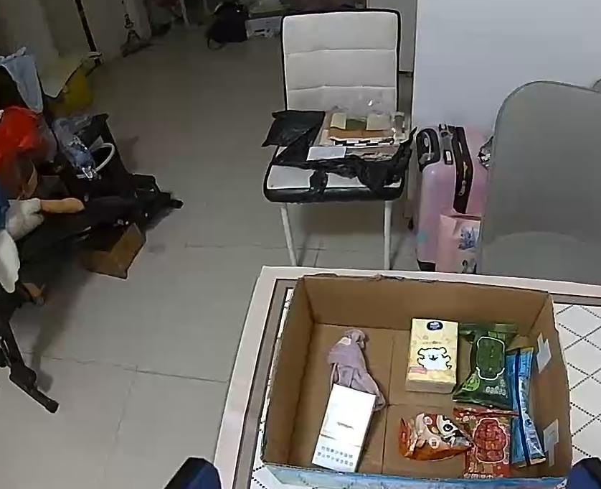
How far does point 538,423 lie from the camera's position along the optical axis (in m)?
0.46

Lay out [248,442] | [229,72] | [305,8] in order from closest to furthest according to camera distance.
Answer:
[248,442] < [229,72] < [305,8]

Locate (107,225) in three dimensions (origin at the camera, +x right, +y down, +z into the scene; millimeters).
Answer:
(-876, -117, 1862)

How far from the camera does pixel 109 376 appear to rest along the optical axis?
4.920 ft

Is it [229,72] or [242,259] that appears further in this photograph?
[229,72]

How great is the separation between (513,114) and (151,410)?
4.570 ft

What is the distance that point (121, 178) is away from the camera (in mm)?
1937

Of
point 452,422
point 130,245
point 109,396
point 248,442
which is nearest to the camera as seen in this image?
point 452,422

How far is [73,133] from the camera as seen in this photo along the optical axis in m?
1.95

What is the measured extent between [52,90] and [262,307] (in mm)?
3281

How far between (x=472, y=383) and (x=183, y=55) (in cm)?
392.1

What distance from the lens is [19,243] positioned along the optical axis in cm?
136.2

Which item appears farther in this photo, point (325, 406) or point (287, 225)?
point (287, 225)

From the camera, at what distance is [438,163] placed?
1242 mm

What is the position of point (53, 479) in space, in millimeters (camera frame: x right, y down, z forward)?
(-948, 760, 1250)

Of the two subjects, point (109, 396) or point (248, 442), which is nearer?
point (248, 442)

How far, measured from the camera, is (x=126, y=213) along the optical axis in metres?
1.80

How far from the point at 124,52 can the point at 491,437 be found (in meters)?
4.78

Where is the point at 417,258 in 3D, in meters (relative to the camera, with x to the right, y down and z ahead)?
(0.406, 0.046, 1.496)

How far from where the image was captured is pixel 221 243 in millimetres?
1855

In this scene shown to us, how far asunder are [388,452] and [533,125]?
80.5 cm

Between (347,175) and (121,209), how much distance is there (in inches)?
39.50

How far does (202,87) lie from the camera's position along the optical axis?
10.000 ft
